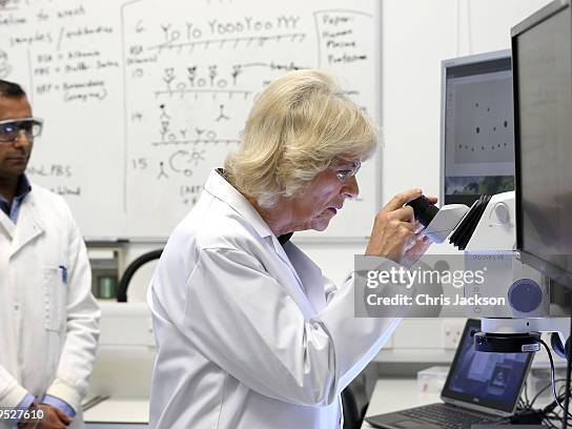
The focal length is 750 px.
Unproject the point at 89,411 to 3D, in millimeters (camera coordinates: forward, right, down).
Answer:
(2496, -653, 656)

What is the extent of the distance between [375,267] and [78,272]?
138 centimetres

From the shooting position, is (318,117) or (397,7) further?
(397,7)

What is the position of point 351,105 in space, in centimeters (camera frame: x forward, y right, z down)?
(128, 11, -19)

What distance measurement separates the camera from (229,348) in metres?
1.14

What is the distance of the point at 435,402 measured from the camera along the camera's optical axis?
2.14 m

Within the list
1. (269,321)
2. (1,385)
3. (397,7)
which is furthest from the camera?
(397,7)

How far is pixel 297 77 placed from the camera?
1.29 metres

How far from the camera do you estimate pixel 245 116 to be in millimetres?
2750

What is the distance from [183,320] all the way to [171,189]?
1.64 meters

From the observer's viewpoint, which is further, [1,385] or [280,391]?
[1,385]

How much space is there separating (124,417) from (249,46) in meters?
1.36

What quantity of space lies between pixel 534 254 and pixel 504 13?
1.88 meters

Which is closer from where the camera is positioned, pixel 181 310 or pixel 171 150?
pixel 181 310

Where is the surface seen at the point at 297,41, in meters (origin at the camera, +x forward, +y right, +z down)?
(2.69, 0.04, -0.62)

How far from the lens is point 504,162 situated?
1175 mm

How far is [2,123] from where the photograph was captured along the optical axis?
2215 mm

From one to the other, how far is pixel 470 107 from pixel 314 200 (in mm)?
303

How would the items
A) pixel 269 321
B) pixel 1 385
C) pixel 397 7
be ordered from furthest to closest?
pixel 397 7, pixel 1 385, pixel 269 321

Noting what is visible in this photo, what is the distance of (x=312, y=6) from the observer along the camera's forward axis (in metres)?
2.69

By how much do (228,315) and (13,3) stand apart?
7.31 feet

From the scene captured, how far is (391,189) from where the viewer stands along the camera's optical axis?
8.72ft

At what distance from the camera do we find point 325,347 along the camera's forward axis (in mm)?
1149
